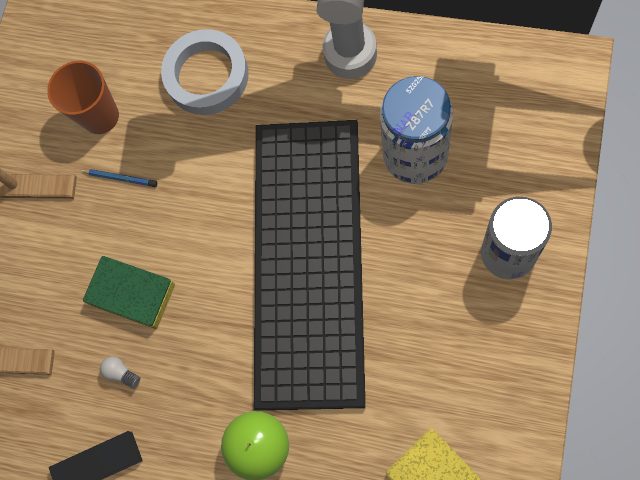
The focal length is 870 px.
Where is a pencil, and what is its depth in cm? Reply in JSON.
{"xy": [121, 177], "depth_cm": 110.9}
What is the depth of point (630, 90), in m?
1.91
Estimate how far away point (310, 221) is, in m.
1.06
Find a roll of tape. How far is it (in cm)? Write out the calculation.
Pixel: (195, 46)
Opposite edges: (189, 33), (220, 111)
Size in pixels = sqrt((220 - 189)^2 + (111 - 33)^2) = 84 px
Physical size: about 11.5 cm
Depth = focal length * physical size / size in pixels = 870 * 11.5 / 84 = 119.1 cm
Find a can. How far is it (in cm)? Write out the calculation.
Pixel: (515, 237)
Opposite edges: (487, 228), (544, 247)
Size in pixels = sqrt((544 - 487)^2 + (247 - 228)^2) = 60 px
Physical size: about 6.3 cm
Depth = focal length * physical size / size in pixels = 870 * 6.3 / 60 = 91.3 cm
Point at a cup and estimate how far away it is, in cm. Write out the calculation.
Pixel: (80, 93)
Opposite edges: (54, 73), (118, 116)
Size in pixels = sqrt((118 - 54)^2 + (116 - 73)^2) = 77 px
Physical size: about 9.5 cm
Depth = focal length * physical size / size in pixels = 870 * 9.5 / 77 = 107.3 cm
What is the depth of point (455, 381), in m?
1.01
